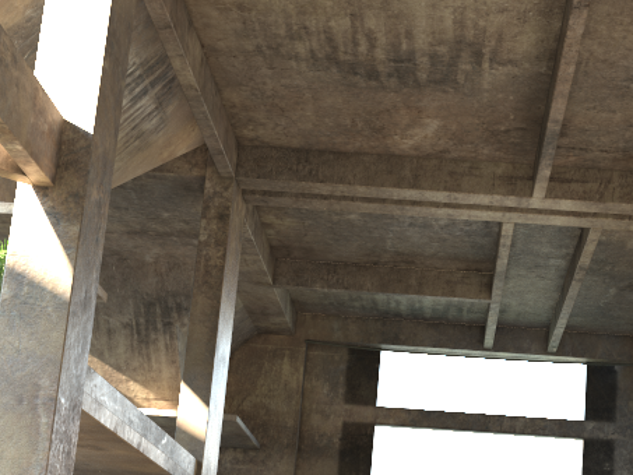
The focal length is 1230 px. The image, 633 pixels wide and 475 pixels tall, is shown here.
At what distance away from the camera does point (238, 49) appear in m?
16.5

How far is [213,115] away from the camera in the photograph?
57.1ft

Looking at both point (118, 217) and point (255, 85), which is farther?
point (118, 217)

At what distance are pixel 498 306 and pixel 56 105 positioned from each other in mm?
14058

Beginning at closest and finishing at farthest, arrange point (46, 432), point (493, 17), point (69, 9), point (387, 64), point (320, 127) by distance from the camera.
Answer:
point (46, 432), point (69, 9), point (493, 17), point (387, 64), point (320, 127)

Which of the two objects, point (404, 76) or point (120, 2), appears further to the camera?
point (404, 76)

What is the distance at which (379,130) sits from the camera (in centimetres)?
1830

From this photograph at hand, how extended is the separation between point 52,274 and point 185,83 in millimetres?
5783

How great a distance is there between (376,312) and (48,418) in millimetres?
17051

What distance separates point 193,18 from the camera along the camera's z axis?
1585 cm

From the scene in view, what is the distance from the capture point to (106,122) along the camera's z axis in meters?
11.8

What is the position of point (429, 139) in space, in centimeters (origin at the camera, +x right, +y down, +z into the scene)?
(168, -144, 1837)

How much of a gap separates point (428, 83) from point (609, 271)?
804 centimetres

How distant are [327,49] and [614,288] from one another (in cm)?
1029

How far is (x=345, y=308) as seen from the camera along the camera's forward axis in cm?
2720

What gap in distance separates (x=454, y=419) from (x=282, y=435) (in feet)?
12.6

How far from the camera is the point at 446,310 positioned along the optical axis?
2665 cm

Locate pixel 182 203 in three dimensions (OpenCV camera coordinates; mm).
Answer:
(-2147, -522, 20459)

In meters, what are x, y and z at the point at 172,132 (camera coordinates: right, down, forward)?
(-2.03, -1.47, 18.20)

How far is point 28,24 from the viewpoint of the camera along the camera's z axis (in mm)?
14124

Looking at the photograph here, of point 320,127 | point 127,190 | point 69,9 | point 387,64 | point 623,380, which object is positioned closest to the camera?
point 69,9

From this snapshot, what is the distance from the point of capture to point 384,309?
2701cm

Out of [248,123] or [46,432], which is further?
[248,123]
